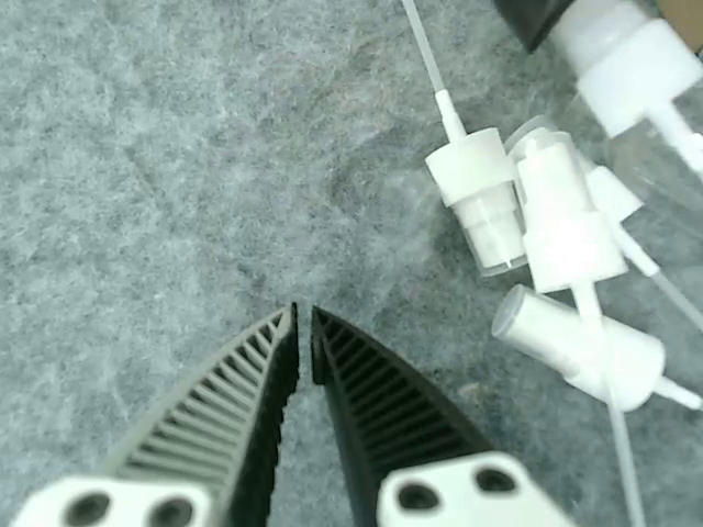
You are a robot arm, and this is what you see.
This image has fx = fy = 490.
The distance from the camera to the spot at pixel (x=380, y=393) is 0.098 meters.
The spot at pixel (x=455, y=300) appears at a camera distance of 0.144 meters.
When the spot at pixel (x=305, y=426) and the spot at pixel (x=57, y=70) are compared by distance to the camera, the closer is the spot at pixel (x=305, y=426).
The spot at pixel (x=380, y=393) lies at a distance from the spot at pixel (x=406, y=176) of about 0.076 meters.
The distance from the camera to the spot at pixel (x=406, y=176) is 0.152 meters.
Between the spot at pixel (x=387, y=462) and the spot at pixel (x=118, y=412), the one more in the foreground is the spot at pixel (x=387, y=462).
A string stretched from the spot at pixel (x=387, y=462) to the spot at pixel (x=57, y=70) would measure 0.162 meters.
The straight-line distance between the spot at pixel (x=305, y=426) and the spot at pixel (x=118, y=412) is 0.053 meters.
